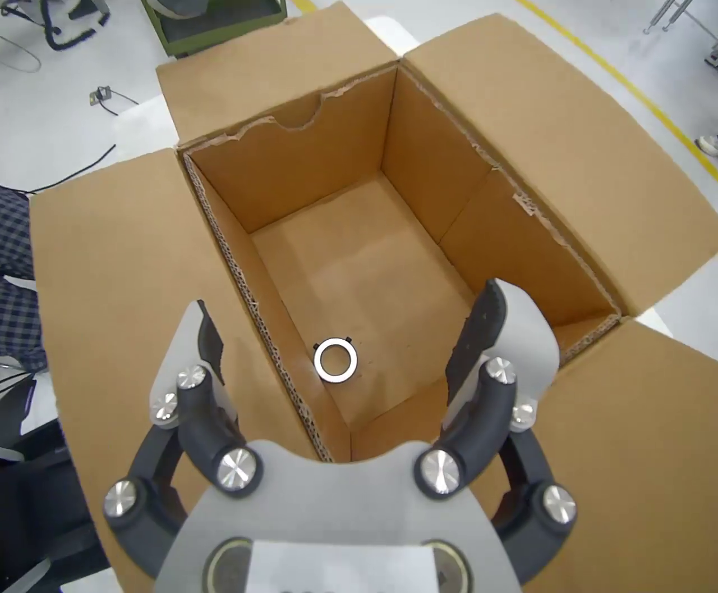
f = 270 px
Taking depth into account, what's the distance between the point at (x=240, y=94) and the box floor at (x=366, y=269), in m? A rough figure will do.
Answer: Roughly 0.23 m in a straight line.
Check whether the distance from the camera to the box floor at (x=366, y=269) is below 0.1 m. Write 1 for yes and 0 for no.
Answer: 0
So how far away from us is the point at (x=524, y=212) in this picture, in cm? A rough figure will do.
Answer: 21 cm.
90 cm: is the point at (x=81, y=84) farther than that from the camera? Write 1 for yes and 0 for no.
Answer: 1
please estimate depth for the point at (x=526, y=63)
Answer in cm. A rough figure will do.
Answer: It's roughly 23 cm from the lens.
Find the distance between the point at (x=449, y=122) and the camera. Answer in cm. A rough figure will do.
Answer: 23 cm or so.
